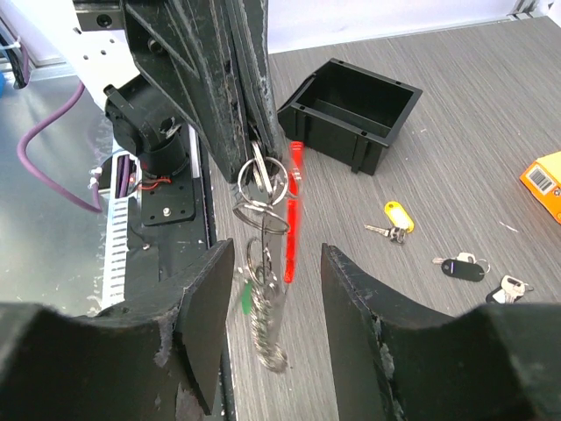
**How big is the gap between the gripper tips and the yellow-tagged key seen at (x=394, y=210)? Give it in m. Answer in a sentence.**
It's 0.338m.

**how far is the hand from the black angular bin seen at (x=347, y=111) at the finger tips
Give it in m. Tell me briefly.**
About 0.449m.

